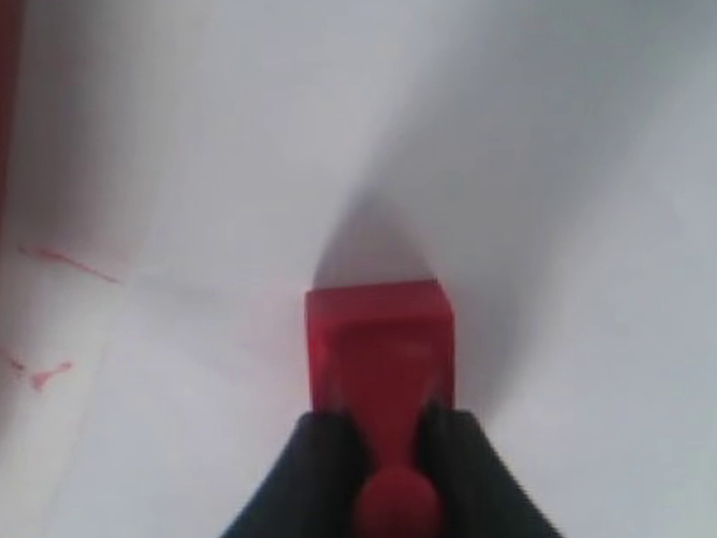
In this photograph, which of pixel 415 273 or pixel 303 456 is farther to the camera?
pixel 415 273

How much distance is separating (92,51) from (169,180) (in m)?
0.018

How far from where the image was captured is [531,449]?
13.4 cm

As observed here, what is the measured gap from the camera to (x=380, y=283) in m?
0.122

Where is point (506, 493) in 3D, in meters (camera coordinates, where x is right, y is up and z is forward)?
(0.016, -0.024, 0.093)

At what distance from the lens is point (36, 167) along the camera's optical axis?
11.2 centimetres

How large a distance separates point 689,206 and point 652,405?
0.103 feet

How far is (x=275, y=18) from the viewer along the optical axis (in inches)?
4.28

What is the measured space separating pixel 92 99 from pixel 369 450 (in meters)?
0.056

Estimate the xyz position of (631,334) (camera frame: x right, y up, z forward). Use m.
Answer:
(0.041, -0.010, 0.129)

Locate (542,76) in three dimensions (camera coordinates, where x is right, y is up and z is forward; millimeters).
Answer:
(25, 26, 115)

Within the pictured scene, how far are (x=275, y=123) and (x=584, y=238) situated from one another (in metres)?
0.047

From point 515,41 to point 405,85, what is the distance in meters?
0.016

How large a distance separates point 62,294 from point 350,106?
1.83 inches

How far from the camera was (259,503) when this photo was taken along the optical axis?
92 millimetres

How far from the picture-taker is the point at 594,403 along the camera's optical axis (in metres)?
0.132

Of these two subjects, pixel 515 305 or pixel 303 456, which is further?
pixel 515 305

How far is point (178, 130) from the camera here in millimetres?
112

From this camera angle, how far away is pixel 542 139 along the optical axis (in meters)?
0.118

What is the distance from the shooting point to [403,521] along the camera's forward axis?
9.8 centimetres
